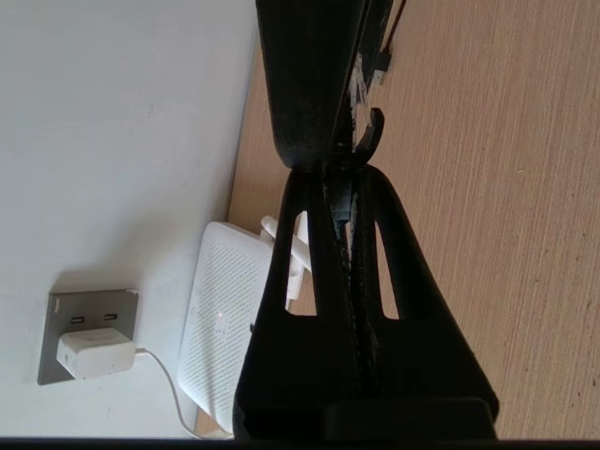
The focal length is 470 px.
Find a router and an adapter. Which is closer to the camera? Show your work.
Router: at (219, 319), depth ≈ 49.3 cm
Adapter: at (93, 351), depth ≈ 42.8 cm
Depths: 42.8 < 49.3
Answer: adapter
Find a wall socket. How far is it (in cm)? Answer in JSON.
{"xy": [52, 334], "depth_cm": 43.4}
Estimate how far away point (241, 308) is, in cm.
47.2
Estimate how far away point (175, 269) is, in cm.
52.4
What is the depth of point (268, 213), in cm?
51.0
